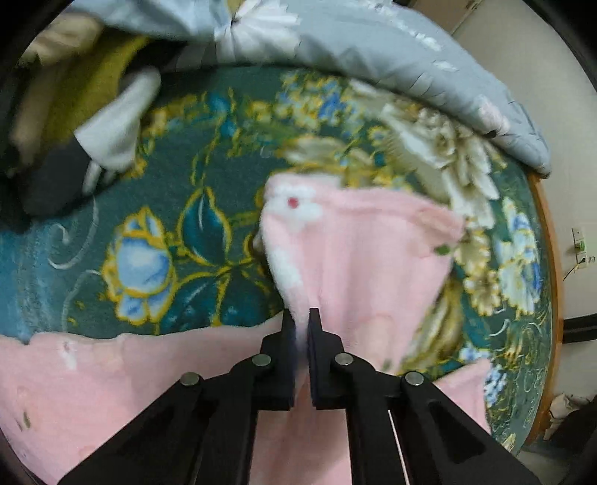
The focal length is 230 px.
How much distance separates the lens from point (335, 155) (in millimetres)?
200

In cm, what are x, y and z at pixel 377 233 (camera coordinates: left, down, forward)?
(-5.9, -1.8, 16.0)

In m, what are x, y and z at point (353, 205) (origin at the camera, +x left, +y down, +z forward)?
(-0.041, -0.038, 0.161)

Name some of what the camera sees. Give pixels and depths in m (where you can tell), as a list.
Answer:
- flat leg panel (358, 254): 0.154 m
- pale grey flowered quilt (373, 49)

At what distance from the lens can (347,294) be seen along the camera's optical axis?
0.479 feet

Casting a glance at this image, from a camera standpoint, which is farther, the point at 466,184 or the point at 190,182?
the point at 466,184

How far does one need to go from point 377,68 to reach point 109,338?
419 millimetres

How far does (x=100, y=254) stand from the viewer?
0.145 meters

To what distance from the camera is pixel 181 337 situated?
135 mm

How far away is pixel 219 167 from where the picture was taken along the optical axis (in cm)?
17.6

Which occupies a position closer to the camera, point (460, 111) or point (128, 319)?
point (128, 319)

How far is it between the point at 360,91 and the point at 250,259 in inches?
10.06

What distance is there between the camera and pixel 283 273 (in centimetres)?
12.7

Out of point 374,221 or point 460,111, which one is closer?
point 374,221

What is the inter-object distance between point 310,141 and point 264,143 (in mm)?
44

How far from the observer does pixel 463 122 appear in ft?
0.877

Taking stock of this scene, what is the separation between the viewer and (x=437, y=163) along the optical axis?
0.230 metres
